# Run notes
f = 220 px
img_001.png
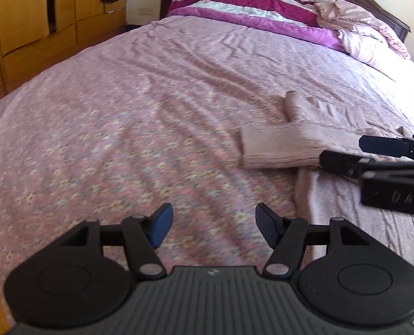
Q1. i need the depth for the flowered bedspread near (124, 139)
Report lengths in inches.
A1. 9.4 in

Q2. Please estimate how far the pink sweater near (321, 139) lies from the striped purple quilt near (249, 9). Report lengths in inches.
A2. 55.1 in

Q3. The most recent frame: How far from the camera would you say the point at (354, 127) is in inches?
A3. 12.7 in

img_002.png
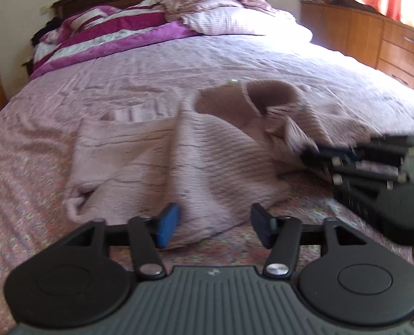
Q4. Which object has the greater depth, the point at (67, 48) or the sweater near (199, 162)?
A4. the point at (67, 48)

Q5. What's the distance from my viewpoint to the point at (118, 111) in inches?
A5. 13.2 in

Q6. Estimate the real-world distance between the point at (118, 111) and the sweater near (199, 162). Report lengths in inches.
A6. 8.4 in

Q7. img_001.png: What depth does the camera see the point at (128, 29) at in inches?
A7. 83.2 in

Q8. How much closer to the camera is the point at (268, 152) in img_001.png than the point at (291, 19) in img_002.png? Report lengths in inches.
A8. 35.4 in

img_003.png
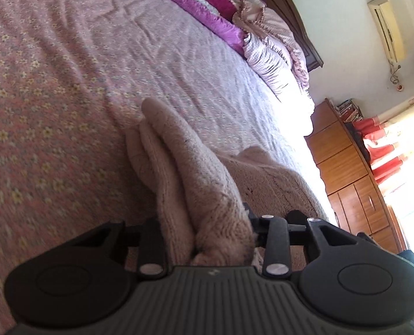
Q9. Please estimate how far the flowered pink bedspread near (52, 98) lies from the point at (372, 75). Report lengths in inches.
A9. 117.1 in

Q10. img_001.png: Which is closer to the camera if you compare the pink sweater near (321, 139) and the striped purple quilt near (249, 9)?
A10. the pink sweater

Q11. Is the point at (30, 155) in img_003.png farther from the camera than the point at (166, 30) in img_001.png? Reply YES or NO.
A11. NO

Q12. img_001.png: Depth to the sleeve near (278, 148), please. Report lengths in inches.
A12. 9.5 in

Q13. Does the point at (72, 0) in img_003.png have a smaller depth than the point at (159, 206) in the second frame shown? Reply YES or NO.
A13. NO

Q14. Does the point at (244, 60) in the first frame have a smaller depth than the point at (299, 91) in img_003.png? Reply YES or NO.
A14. YES

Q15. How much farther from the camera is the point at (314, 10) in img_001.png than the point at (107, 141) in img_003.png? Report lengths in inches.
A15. 37.3 in

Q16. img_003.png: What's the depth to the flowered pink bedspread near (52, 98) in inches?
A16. 6.9 in

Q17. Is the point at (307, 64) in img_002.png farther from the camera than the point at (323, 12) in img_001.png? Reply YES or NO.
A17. NO

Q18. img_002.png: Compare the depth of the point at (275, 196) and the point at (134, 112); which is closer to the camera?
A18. the point at (275, 196)

